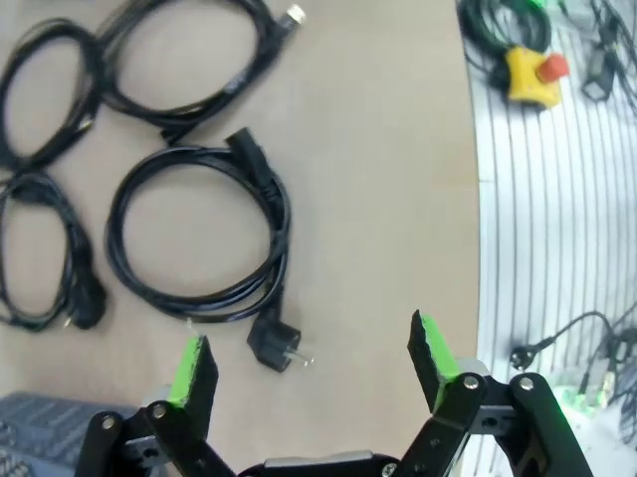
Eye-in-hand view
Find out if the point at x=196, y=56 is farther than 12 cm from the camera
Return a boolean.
true

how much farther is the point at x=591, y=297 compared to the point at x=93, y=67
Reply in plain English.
That's about 19.4 cm.

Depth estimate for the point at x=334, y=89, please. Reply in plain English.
Estimated at 29.5 cm.

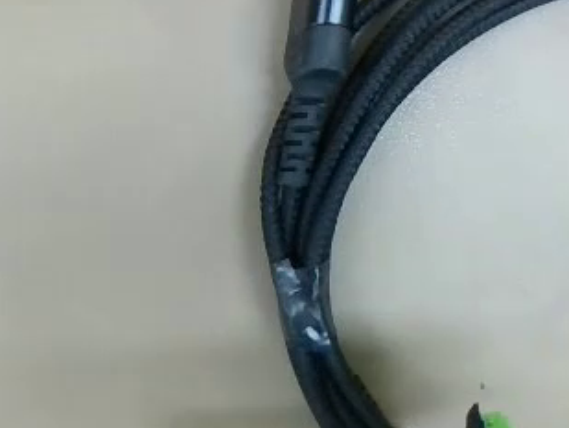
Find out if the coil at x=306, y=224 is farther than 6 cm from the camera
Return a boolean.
true

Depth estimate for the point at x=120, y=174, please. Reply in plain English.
Estimated at 14.7 cm.

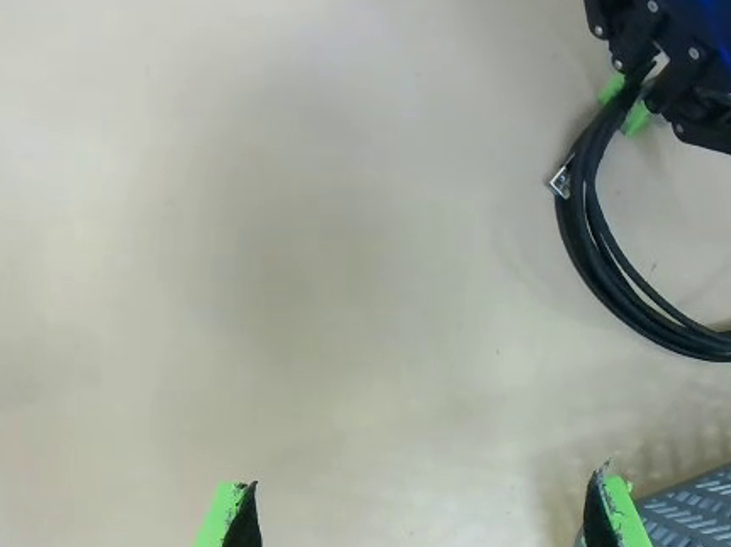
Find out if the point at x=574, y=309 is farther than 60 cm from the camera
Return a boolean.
false

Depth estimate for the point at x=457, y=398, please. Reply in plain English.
Estimated at 29.3 cm.

